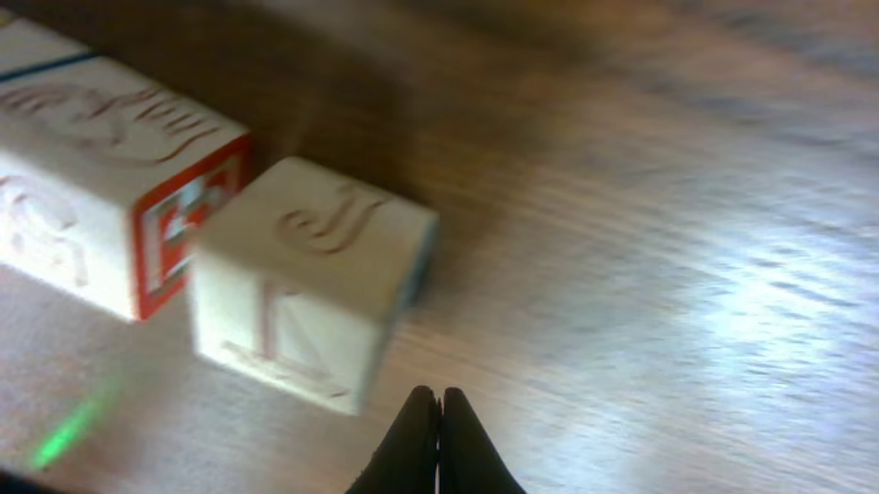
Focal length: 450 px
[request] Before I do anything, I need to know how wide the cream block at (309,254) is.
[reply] about 3.1 centimetres
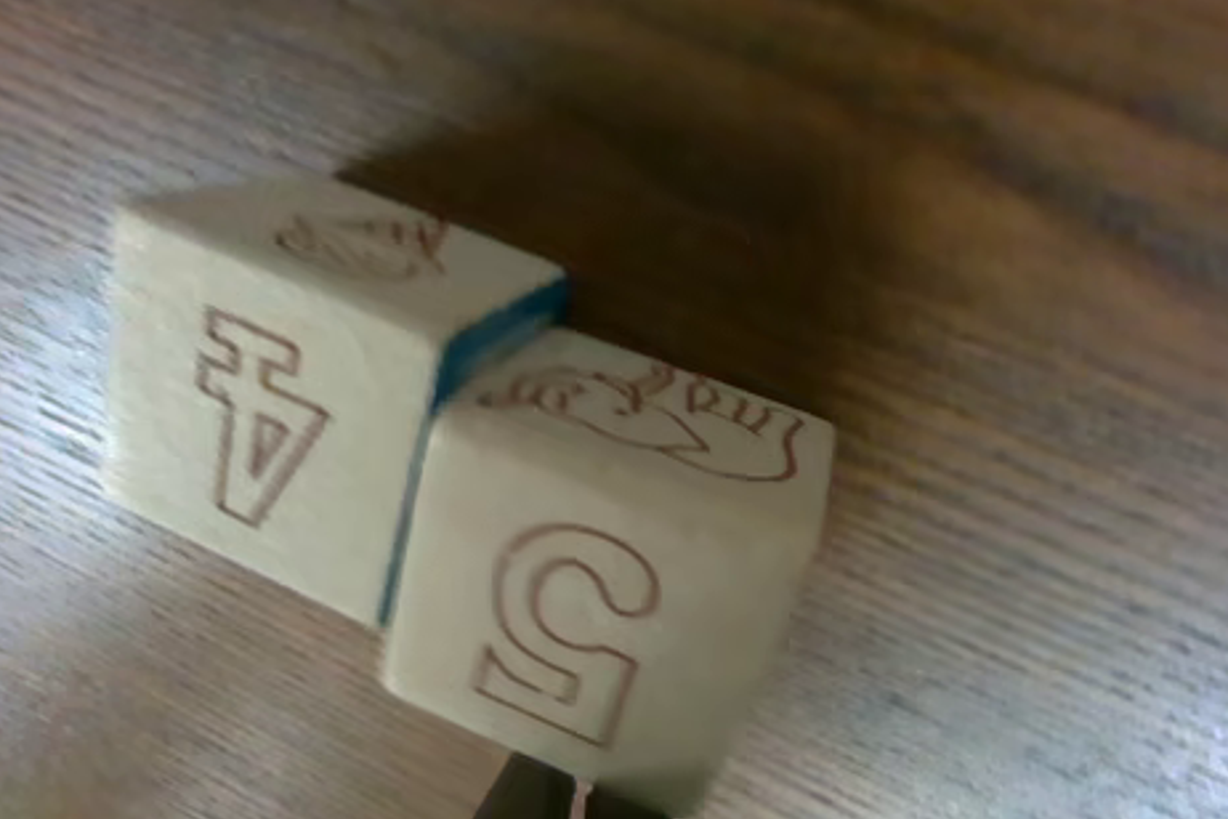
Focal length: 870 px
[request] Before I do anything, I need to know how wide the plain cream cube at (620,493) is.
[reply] about 3.0 centimetres
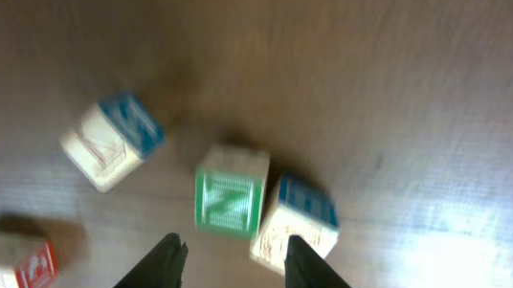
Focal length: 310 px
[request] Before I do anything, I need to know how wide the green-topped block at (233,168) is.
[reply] about 3.0 centimetres
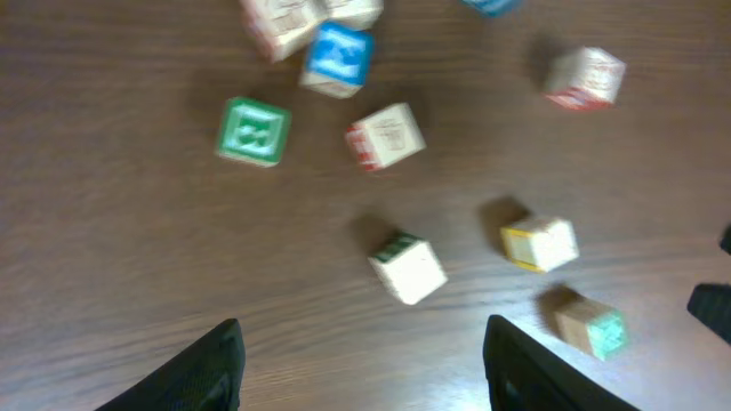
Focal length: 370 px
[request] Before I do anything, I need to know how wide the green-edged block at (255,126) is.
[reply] about 3.4 centimetres
